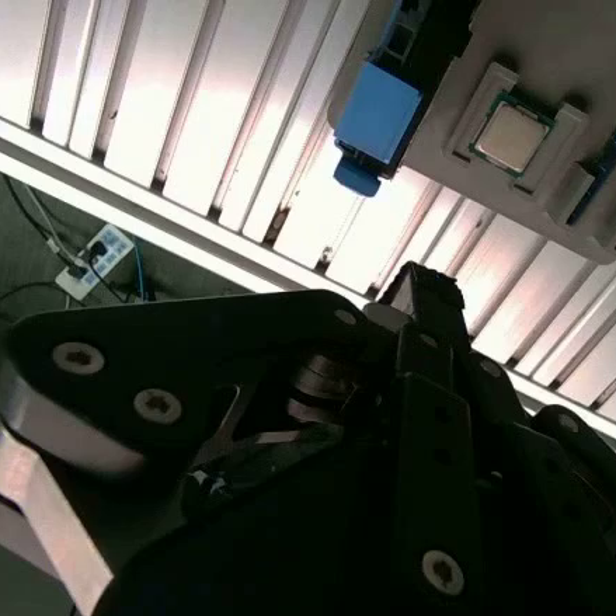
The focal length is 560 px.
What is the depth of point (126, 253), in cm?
129.4
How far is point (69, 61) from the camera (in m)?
0.33
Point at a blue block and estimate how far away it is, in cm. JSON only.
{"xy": [382, 105], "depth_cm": 18.2}
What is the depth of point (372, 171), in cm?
19.4
